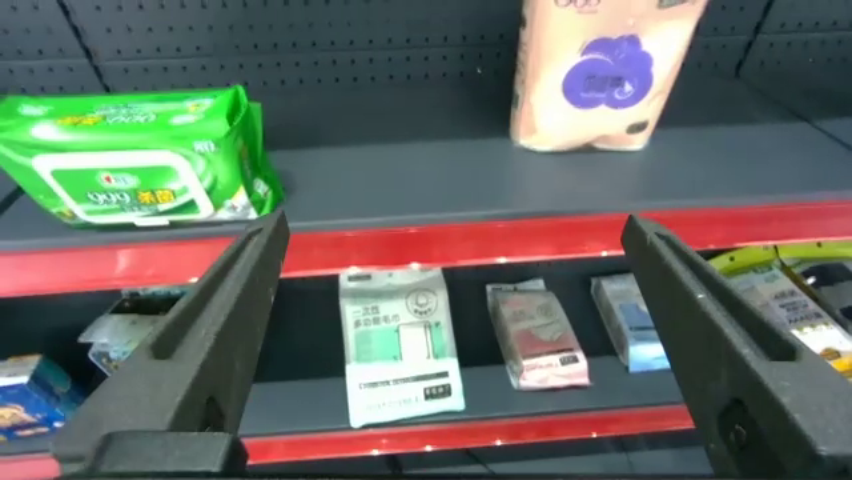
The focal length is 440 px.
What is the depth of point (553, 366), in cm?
69.2
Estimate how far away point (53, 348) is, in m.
0.85
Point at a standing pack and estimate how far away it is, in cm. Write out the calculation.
Pixel: (606, 74)
Edges: (515, 75), (676, 75)
Size in the image = 676 - 515 = 161 px
Actual size ~ 15.0 cm
Depth = focal length * actual size / size in the image = 440 * 15.0 / 161 = 41.0 cm
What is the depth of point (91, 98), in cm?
37.6
